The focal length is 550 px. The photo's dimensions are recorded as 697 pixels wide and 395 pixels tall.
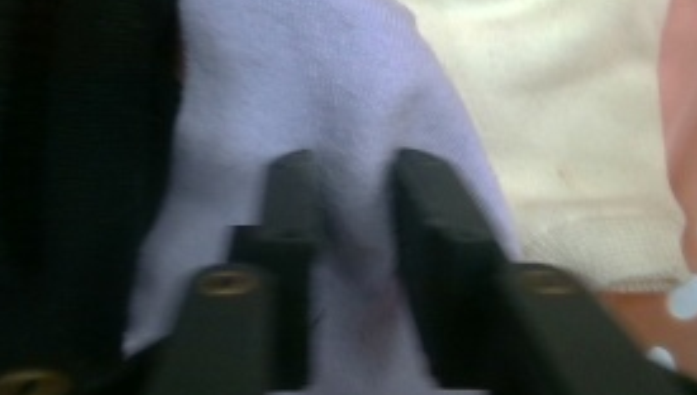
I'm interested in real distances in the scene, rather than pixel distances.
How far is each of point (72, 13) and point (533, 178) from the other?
86 millimetres

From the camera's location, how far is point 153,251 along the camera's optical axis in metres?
0.09

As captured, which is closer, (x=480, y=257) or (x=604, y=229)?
(x=480, y=257)

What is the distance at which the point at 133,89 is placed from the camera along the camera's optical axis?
8.9 cm

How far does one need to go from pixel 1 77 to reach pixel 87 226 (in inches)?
1.09

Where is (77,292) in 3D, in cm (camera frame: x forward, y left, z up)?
(8.9, 4.5, -1.6)

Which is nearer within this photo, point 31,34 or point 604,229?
point 31,34

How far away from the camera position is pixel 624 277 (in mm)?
99

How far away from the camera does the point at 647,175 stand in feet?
0.39

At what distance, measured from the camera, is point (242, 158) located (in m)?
0.09

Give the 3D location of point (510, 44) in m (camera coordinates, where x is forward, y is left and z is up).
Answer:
(0.112, -0.033, 0.031)

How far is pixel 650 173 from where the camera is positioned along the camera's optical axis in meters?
0.12

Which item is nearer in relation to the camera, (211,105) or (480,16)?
(211,105)

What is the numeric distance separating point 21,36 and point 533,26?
9.5 cm

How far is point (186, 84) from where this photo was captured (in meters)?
0.09

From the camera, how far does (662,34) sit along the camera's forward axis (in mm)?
119

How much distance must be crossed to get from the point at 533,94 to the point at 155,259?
0.08 metres

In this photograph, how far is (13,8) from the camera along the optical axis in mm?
82

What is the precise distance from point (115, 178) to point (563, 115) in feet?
0.29

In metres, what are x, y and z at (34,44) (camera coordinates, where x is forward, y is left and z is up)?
(0.085, 0.051, 0.025)

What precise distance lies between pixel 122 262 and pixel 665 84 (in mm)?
115
